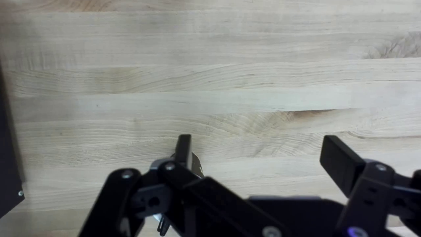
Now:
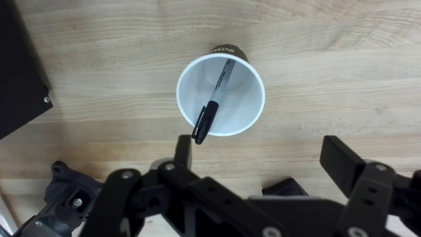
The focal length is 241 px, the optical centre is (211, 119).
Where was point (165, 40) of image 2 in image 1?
[137, 146]
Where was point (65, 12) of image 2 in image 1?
[55, 122]
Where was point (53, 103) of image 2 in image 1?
[25, 194]
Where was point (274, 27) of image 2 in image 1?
[218, 140]
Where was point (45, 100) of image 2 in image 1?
[19, 193]
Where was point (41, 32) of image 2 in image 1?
[29, 136]
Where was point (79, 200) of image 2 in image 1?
out of view
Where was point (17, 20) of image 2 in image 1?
[9, 126]
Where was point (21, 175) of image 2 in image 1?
out of view
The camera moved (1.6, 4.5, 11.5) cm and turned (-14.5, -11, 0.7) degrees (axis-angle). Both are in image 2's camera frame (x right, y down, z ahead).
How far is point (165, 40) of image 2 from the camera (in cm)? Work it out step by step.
In image 1: (137, 146)
Lens distortion: small
With the camera's turn undone = (137, 146) rotated by (14.5, 11, -0.7) degrees = (185, 85)
Shift in y = 85 - 40 = 45 px
Pixels from centre = 85 - 119 = -34 px
Depth = (focal length · move down - pixels from centre · move ahead) / shift = (241 · 4.5 - (-34) · 11.5) / 45 = (1084.5 - (-391)) / 45 = 1475.5 / 45 = 32.8 cm
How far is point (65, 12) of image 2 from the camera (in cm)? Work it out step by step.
In image 1: (55, 122)
Lens distortion: small
With the camera's turn undone = (55, 122) rotated by (14.5, 11, -0.7) degrees = (111, 64)
Shift in y = 64 - 12 = 52 px
Pixels from centre = 64 - 119 = -55 px
Depth = (focal length · move down - pixels from centre · move ahead) / shift = (241 · 4.5 - (-55) · 11.5) / 52 = (1084.5 - (-632.5)) / 52 = 1717 / 52 = 33.0 cm
